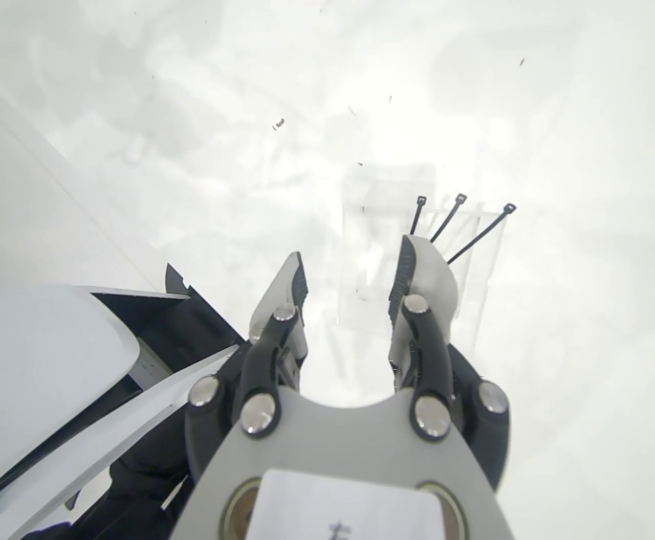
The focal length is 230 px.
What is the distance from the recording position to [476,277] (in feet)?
0.563

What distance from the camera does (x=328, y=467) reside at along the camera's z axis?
0.163 feet

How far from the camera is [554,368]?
0.560ft

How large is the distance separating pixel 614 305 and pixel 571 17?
6.90 inches

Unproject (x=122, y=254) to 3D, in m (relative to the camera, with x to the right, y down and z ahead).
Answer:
(-1.345, 0.010, 1.364)

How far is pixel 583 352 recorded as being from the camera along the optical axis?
162 mm

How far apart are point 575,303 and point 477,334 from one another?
0.216 ft

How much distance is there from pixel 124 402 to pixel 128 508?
0.603 metres

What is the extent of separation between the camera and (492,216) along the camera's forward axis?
15.9 cm

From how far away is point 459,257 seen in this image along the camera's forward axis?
0.562 ft

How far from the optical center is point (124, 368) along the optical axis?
10.09 inches

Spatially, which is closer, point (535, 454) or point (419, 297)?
point (419, 297)

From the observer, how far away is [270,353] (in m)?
0.069

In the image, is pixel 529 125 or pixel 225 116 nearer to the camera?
pixel 529 125

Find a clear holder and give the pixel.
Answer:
(379, 246)

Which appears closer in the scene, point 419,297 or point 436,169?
point 419,297

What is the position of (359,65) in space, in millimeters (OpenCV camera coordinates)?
(9, -132, 160)

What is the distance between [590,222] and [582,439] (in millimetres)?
170
